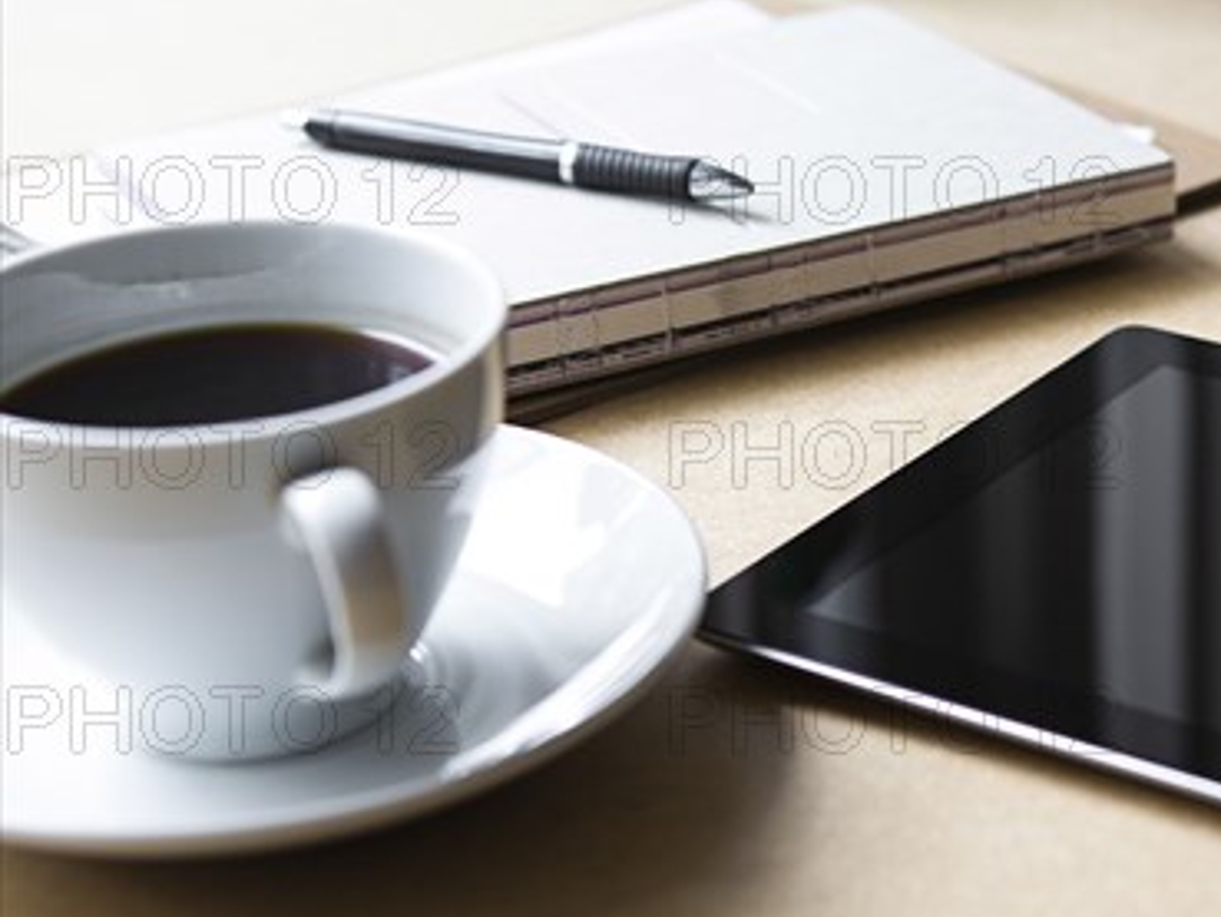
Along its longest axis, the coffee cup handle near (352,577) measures 1.7 inches.
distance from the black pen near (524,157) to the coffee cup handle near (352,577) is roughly 12.2 inches
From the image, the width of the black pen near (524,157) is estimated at 0.4 inches.
